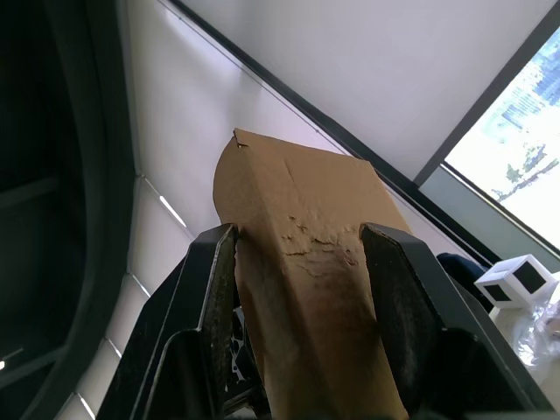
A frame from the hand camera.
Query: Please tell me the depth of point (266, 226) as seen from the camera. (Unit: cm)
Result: around 9.7 centimeters
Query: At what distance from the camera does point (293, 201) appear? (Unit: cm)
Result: around 10.7 centimeters
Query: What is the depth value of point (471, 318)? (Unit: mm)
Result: around 63 millimeters
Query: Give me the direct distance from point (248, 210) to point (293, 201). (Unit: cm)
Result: around 1.4 centimeters
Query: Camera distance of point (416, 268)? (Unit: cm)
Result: around 7.1 centimeters
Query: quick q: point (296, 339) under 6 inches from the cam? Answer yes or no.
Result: yes
